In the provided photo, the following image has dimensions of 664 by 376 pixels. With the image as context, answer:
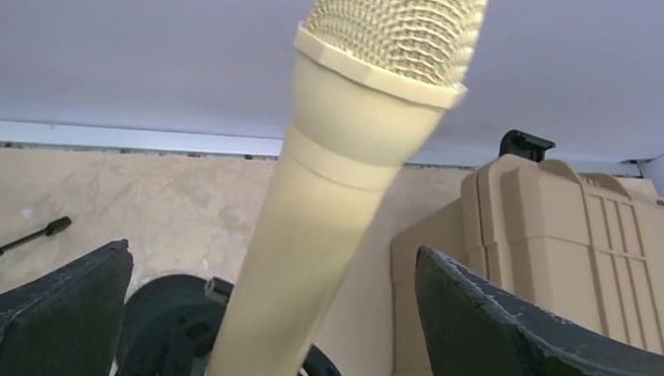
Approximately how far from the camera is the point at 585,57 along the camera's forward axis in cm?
48.9

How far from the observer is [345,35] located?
0.120 metres

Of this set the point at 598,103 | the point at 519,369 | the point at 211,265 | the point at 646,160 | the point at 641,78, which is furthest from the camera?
the point at 646,160

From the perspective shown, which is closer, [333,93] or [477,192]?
[333,93]

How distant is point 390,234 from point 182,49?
1.018 feet

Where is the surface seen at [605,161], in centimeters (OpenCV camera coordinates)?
(43.4, -4.3, 81.4)

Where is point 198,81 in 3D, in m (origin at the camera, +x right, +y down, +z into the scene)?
(-0.120, -0.096, 0.436)

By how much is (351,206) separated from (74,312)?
0.244ft

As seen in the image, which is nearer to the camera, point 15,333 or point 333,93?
point 15,333

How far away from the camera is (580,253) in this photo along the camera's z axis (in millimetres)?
381

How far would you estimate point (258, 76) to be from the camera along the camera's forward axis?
442 millimetres

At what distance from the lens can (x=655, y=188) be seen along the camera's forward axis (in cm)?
85.9

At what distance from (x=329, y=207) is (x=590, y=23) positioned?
1.307 feet

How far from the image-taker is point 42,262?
0.411 m

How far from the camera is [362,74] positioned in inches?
4.61

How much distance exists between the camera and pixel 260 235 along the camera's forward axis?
0.504 feet

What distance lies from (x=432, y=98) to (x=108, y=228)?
40.0cm

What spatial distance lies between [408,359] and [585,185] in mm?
225

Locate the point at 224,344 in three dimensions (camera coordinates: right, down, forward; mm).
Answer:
(-37, 54, 171)

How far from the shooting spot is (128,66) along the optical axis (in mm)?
401

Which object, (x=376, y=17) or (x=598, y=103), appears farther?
(x=598, y=103)

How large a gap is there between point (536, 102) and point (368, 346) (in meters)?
0.326

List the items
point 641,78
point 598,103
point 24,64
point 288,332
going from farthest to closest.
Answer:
point 598,103
point 641,78
point 24,64
point 288,332
